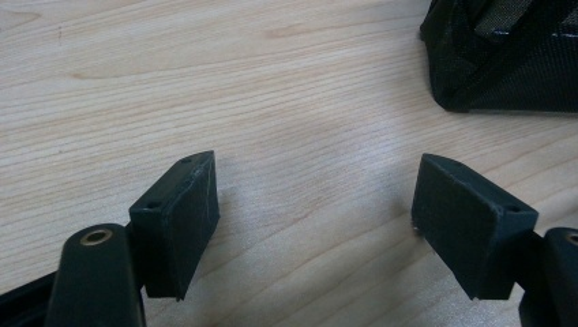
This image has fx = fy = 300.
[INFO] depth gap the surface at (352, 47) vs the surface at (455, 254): 6.9 centimeters.
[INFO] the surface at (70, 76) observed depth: 13.2 centimeters.
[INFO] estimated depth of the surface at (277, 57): 13.6 centimeters.
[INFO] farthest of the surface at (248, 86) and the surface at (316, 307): The surface at (248, 86).
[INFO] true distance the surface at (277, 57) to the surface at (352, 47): 3.6 centimeters.
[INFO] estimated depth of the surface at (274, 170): 11.1 centimeters.
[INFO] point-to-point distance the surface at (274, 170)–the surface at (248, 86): 4.2 centimeters.
